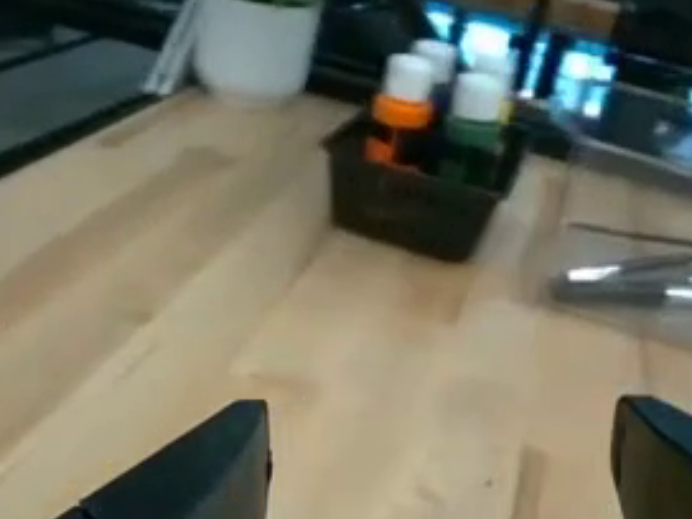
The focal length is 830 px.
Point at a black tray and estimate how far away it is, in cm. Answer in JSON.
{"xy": [418, 209], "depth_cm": 47.6}
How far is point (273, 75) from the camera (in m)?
0.653
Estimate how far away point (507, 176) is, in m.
0.510
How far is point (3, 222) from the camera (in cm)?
43.0
